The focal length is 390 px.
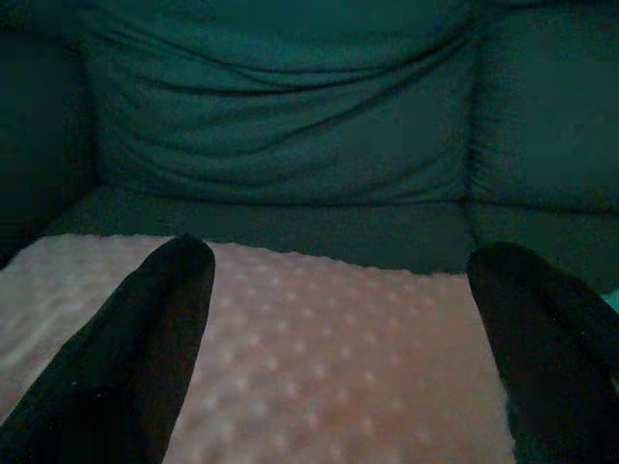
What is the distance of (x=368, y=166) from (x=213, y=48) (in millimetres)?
214

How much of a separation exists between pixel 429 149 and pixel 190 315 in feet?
1.424

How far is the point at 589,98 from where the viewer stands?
43.6 cm

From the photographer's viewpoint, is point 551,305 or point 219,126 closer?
point 551,305

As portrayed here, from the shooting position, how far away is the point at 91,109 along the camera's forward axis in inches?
20.34

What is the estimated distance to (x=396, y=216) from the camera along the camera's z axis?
0.471m

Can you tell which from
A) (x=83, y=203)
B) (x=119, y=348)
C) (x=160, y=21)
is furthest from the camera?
(x=83, y=203)

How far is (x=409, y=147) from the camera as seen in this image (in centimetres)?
46.4

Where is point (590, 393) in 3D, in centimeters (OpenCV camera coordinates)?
(4.4, 2.7, 6.3)

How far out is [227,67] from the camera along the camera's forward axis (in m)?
0.428

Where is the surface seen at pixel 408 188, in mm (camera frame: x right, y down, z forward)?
(119, -45, 480)

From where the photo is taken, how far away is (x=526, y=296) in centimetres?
7.8

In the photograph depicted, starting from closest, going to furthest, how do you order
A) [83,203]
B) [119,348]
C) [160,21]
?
[119,348]
[160,21]
[83,203]

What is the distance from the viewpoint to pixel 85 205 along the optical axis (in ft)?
1.633

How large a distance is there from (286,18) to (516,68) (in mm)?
268

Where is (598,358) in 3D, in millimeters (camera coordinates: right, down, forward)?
(45, 21, 61)

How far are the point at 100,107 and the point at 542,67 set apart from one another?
0.528 meters

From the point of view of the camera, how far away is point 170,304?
73 mm

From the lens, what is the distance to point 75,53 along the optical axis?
0.518 metres

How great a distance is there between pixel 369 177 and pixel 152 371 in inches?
16.73

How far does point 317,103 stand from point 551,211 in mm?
310

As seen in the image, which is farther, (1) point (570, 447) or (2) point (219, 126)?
(2) point (219, 126)

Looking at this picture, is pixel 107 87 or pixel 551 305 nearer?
pixel 551 305
